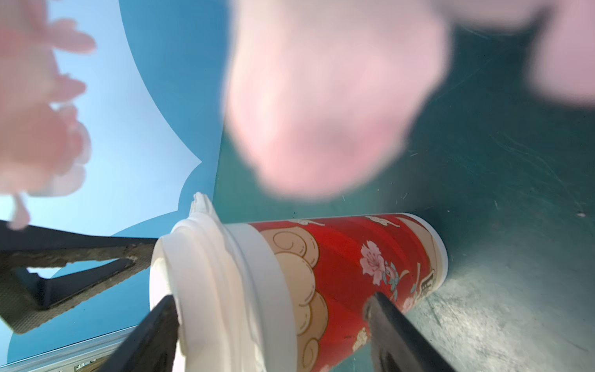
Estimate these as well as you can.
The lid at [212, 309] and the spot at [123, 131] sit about 49.3 centimeters from each other.
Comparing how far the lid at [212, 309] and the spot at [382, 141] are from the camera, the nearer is the lid at [212, 309].
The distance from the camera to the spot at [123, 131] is 45.5 centimeters.
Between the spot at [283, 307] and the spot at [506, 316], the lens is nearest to the spot at [283, 307].
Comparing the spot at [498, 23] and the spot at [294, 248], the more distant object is the spot at [498, 23].
